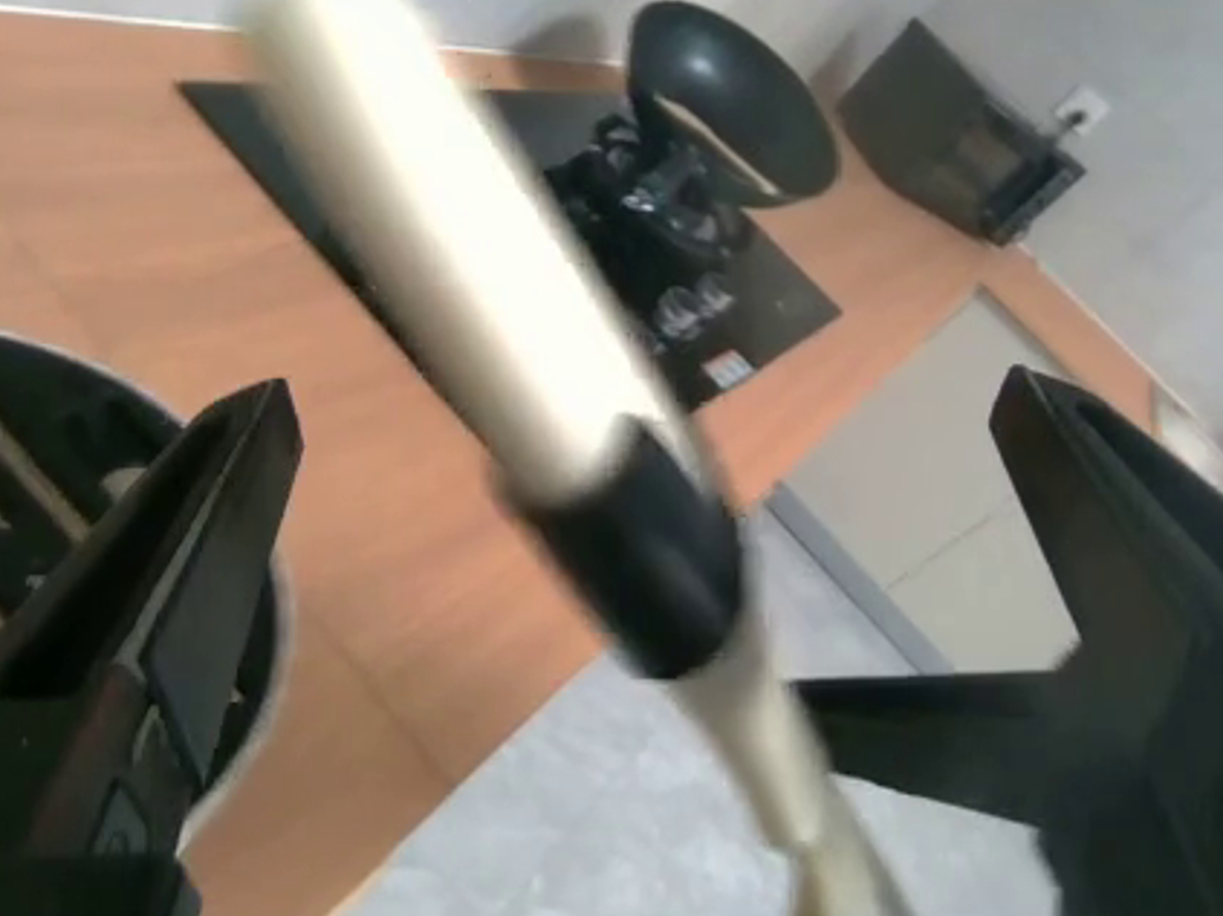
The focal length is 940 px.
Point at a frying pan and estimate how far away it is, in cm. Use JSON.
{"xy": [721, 99], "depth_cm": 103.3}
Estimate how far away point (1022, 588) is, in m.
1.839
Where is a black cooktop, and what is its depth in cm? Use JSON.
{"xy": [779, 307], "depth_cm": 102.7}
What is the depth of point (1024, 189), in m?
1.676
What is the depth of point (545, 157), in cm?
90.9
